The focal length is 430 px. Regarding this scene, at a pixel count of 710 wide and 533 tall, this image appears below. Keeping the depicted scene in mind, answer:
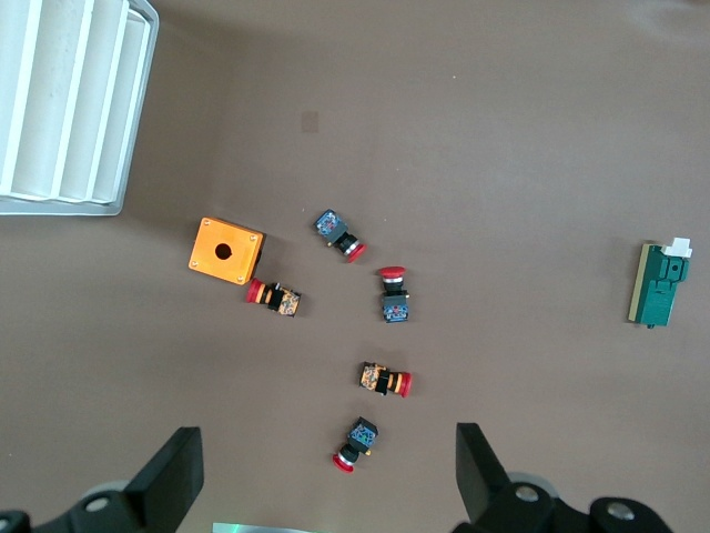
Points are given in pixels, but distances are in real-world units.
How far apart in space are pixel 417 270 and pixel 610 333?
12.61 inches

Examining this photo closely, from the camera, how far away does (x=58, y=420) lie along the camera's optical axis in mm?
656

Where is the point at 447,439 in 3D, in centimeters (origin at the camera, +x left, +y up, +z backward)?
(-14.1, -26.6, -67.9)

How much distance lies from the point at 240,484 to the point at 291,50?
659 millimetres

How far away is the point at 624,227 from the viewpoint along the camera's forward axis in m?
0.643

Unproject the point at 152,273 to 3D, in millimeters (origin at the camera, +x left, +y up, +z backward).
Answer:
(304, -4, -632)

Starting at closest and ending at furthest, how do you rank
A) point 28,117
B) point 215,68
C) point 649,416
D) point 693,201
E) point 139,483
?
point 139,483 < point 28,117 < point 215,68 < point 693,201 < point 649,416

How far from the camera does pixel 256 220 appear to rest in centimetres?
62.7

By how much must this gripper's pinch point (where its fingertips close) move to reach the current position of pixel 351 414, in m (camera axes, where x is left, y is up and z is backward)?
(0.001, -0.161, -0.505)

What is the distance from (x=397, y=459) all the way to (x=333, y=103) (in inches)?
21.64

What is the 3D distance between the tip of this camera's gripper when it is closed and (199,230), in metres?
0.465

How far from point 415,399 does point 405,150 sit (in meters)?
0.377

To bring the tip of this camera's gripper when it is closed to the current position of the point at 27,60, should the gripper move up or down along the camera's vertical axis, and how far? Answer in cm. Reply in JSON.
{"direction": "up", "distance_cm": 25.9}

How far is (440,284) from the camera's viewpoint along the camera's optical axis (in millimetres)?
647

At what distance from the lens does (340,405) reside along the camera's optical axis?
66.7 cm

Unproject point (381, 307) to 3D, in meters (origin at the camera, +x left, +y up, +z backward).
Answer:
(-0.034, -0.054, -0.649)

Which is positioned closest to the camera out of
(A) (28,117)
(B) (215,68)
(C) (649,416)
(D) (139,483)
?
(D) (139,483)

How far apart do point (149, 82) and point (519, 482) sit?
67.4 centimetres

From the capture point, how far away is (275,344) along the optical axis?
0.651 metres

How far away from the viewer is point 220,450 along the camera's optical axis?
67.0 centimetres

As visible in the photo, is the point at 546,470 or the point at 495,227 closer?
the point at 495,227

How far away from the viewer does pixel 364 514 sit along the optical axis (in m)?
0.692

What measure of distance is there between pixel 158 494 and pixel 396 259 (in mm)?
540

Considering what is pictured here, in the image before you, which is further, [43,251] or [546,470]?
[546,470]

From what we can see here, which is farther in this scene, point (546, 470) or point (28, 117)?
point (546, 470)

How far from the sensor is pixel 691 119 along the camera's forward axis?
0.625 m

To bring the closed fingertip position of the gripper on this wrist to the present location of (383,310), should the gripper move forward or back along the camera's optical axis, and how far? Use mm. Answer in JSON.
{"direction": "forward", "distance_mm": 464}
